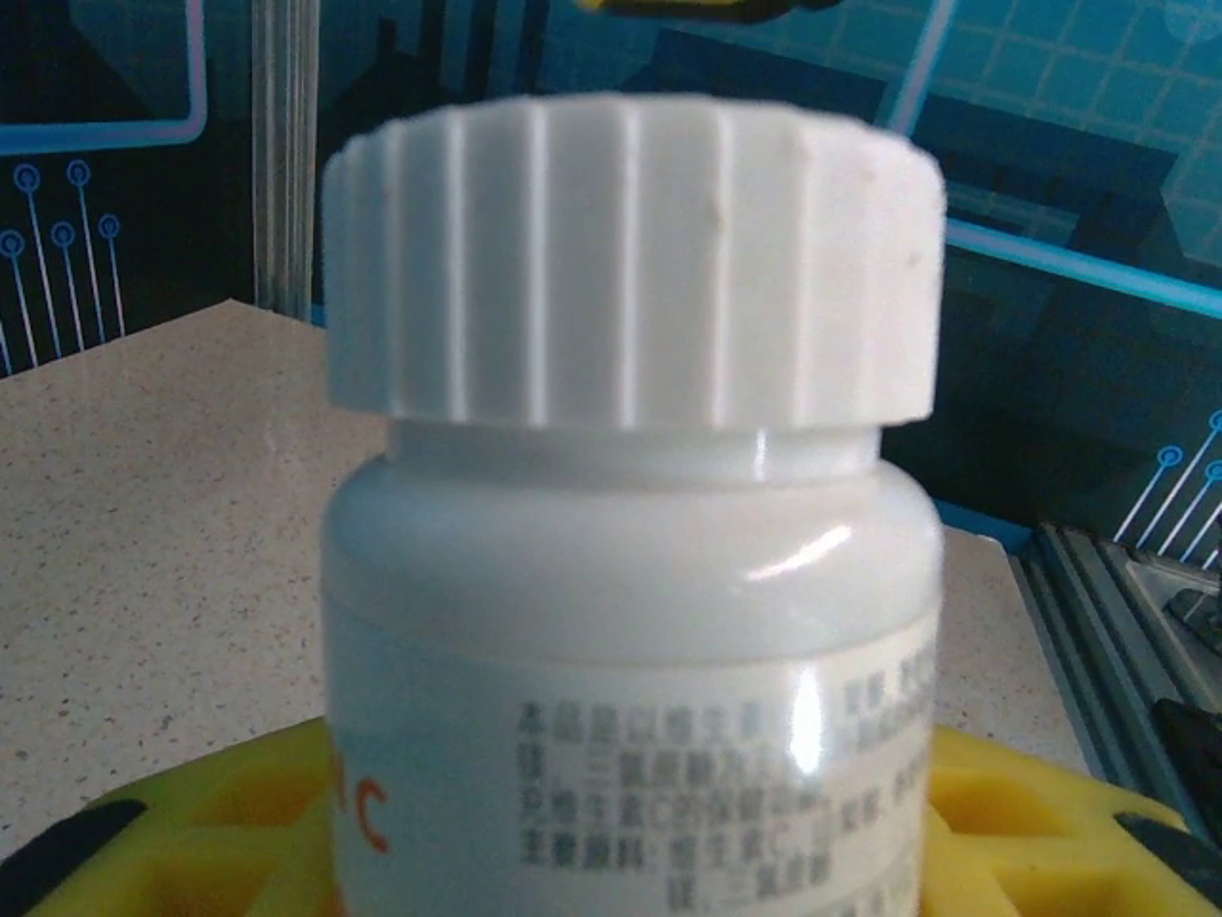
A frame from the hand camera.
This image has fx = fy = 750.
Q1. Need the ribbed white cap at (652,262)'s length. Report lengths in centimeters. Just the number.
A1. 4.8

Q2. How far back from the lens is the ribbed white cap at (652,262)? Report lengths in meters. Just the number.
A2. 0.046

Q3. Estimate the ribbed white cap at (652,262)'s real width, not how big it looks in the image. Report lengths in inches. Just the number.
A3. 0.8

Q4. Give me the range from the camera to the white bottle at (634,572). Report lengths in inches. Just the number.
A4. 1.8

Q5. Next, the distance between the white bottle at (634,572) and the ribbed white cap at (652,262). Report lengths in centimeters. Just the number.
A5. 1.9

